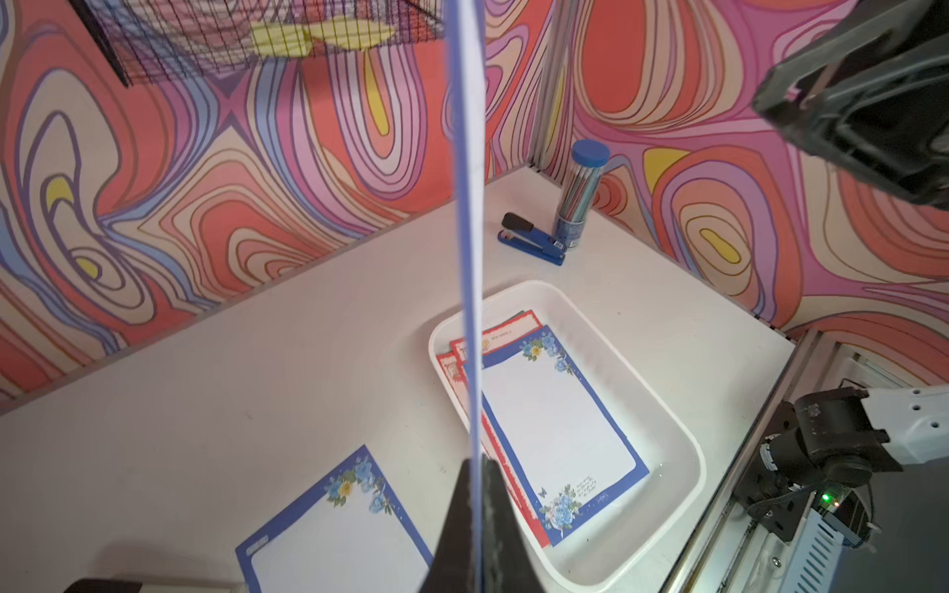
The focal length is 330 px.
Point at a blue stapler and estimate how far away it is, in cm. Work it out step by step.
Location: (539, 243)
Edges: (502, 225), (565, 253)
Size in pixels = sqrt((565 - 502)^2 + (253 - 225)^2) = 69 px
Physical size ≈ 14.5 cm
Depth = focal length * physical size / size in pixels = 330 * 14.5 / 69 = 69.3 cm
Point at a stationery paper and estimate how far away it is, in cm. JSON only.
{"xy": [341, 542], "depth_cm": 39.3}
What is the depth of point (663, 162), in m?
0.73
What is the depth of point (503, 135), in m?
0.89
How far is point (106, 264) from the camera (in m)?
0.47
